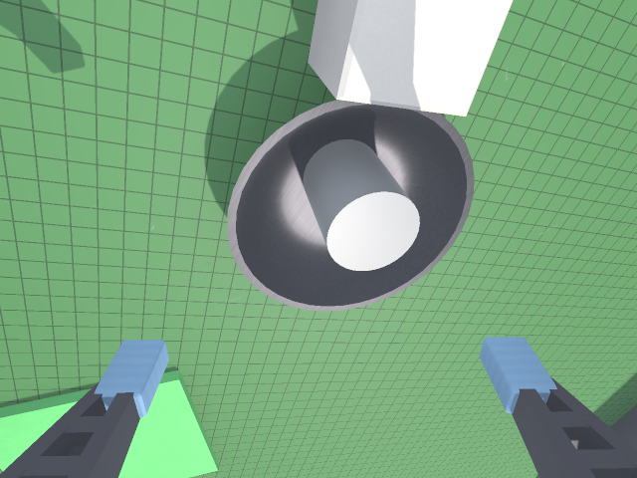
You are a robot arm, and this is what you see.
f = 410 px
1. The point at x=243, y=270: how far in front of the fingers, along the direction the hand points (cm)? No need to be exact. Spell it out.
six centimetres
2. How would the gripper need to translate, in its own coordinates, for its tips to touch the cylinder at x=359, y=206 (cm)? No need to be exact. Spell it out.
right by one centimetre, then up by two centimetres, then forward by four centimetres
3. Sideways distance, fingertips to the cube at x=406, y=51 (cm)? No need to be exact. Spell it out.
right by two centimetres
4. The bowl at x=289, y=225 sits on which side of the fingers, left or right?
left
